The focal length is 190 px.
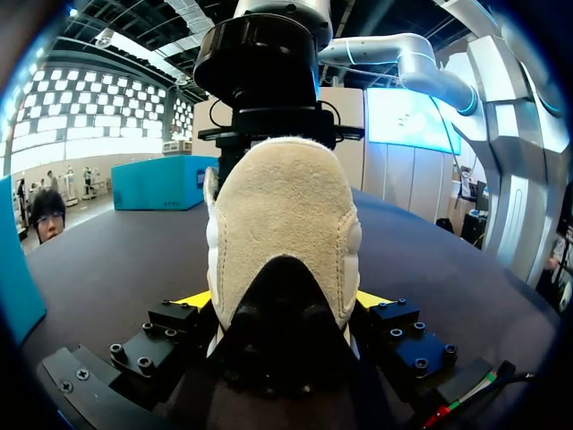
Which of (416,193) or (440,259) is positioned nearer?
(440,259)

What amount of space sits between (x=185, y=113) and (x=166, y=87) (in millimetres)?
1302

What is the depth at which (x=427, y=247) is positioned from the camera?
0.25 m

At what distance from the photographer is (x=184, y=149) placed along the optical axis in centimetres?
369.6

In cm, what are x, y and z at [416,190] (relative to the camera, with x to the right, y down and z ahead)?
(185.1, -40.7, 217.6)

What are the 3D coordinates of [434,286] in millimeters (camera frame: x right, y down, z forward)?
(168, 75, 153)

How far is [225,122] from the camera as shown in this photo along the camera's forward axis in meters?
2.25

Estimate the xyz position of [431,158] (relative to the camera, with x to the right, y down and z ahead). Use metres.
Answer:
(2.040, -0.855, 1.963)

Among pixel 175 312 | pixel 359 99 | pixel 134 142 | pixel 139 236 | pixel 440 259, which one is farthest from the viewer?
pixel 134 142

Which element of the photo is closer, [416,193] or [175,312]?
[175,312]

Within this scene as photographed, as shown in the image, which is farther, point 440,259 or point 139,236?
point 139,236

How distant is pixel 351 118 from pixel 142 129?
568.5 cm

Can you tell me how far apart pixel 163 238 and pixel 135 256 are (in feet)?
0.23

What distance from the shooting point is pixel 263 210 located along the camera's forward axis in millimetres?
78

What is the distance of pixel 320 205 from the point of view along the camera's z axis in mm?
79

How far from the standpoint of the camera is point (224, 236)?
7.9 cm

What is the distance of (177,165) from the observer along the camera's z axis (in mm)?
400

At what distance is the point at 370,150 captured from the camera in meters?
2.00

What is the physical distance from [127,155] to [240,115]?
217.18 inches

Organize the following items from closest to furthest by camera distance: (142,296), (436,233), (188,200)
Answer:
(142,296), (436,233), (188,200)

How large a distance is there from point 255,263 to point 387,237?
29.3 centimetres

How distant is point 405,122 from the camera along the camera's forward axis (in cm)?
145.7

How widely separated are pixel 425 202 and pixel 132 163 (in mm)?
3066
